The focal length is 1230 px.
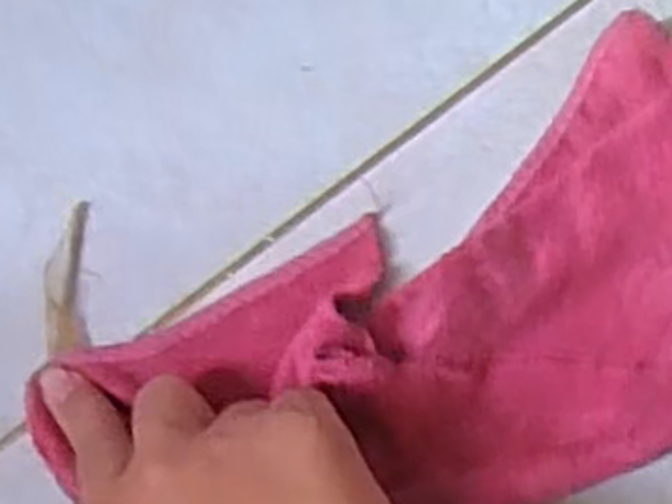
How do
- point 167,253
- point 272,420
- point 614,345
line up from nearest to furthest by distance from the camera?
point 272,420, point 614,345, point 167,253

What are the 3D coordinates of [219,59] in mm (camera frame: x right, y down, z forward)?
(-36, -61, 393)

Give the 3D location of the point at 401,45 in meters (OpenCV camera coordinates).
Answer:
(0.021, -0.065, 0.388)

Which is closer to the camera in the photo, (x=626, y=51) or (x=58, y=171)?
(x=626, y=51)

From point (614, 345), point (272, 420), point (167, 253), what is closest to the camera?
point (272, 420)

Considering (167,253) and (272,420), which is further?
(167,253)

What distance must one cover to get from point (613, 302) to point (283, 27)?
134 millimetres

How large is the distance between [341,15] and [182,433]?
14.4 cm

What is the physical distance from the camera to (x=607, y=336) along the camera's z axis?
358 mm

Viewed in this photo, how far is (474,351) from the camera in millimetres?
357

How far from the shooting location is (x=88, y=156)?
0.398 metres

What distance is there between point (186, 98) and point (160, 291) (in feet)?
0.202

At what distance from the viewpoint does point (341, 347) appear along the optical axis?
1.162ft

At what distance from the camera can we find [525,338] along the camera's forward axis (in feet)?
1.176

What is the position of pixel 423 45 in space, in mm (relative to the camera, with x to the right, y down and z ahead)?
(28, -65, 387)

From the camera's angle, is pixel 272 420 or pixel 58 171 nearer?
pixel 272 420

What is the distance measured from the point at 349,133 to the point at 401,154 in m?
0.018

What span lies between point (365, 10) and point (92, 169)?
0.329ft

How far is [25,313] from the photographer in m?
0.393

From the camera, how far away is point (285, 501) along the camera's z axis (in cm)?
29.8

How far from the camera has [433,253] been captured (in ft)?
1.224

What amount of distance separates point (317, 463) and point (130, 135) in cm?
14.2

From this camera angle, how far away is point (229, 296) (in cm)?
38.6
